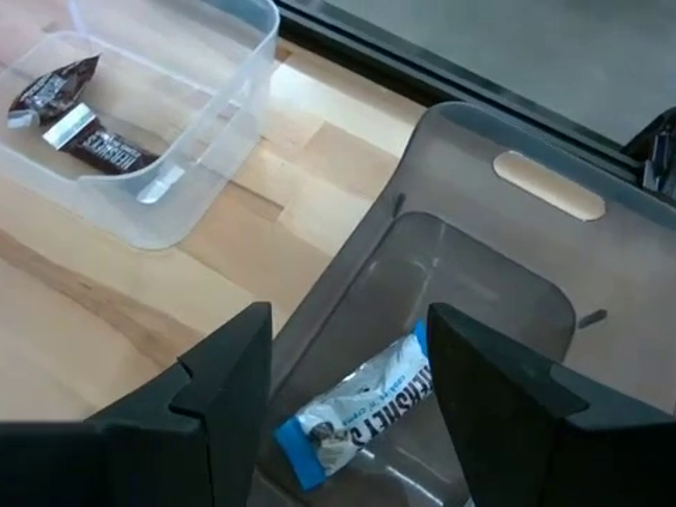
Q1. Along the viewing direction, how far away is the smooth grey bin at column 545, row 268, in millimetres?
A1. about 266 millimetres

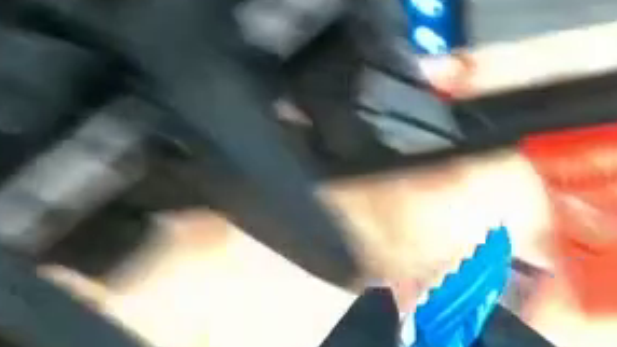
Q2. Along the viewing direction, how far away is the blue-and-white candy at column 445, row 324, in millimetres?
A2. about 88 millimetres

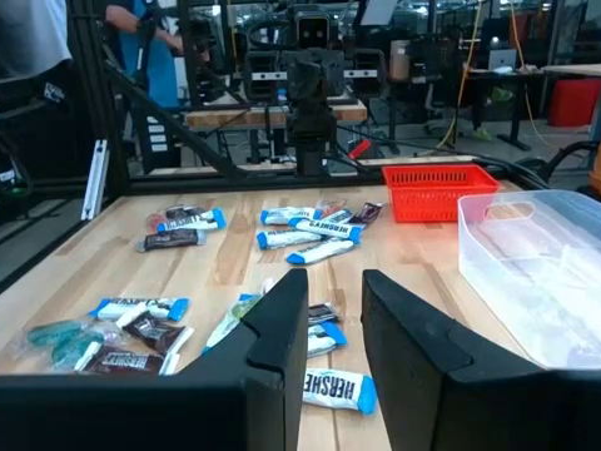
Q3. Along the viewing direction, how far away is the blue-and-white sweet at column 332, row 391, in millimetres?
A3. about 292 millimetres

